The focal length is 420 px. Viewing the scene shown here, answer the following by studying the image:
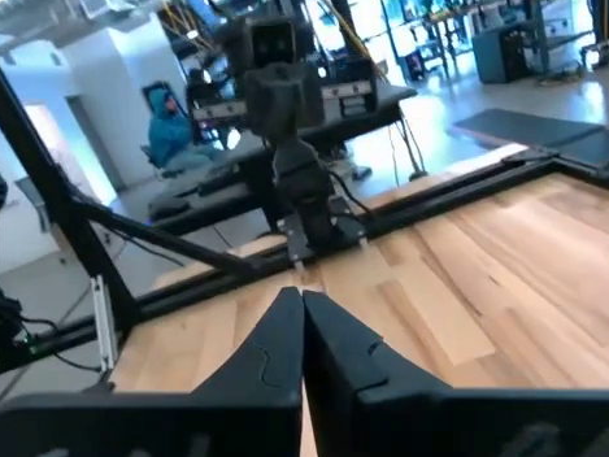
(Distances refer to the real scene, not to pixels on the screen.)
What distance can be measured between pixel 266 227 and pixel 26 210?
4506 mm

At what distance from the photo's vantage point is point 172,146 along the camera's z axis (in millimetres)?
3770

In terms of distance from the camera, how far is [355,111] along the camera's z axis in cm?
43.2

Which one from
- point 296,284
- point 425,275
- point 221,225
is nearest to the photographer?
point 425,275

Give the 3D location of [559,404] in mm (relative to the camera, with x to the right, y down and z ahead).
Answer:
(21, 15, 38)

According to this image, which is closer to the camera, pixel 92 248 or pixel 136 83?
pixel 92 248

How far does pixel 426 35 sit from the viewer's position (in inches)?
200.71

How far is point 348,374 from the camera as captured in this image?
0.066 meters

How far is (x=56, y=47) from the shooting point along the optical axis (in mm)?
4566

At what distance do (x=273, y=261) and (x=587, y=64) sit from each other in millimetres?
4561

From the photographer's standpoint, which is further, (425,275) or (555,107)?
(555,107)

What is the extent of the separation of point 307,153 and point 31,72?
5.225 meters

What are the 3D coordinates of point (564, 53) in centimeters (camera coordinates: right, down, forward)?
(249.6, -168.9, 432.3)

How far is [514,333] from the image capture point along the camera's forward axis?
0.417 meters

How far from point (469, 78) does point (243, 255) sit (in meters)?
5.440

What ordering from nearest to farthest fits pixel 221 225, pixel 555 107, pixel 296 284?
1. pixel 296 284
2. pixel 221 225
3. pixel 555 107

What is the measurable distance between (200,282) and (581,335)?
0.549 metres

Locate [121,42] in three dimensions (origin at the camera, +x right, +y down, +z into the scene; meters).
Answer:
(-2.158, -2.197, 4.770)

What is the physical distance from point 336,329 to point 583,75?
4864 mm

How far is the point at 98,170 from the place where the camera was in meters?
4.977

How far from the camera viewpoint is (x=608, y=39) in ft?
12.908

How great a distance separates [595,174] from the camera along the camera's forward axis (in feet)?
1.977

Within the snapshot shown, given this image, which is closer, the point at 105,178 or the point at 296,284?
the point at 296,284
